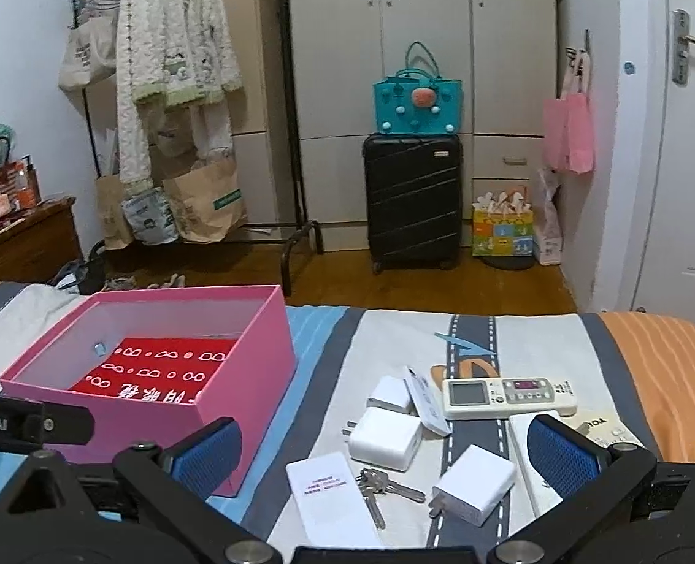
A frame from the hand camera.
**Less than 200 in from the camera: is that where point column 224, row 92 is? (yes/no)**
yes

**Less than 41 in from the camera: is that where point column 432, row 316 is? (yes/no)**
yes

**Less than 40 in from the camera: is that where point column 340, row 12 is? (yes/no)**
no

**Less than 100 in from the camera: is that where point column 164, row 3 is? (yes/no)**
yes

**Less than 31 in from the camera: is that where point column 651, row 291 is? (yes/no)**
no

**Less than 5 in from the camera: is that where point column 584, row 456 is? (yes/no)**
yes

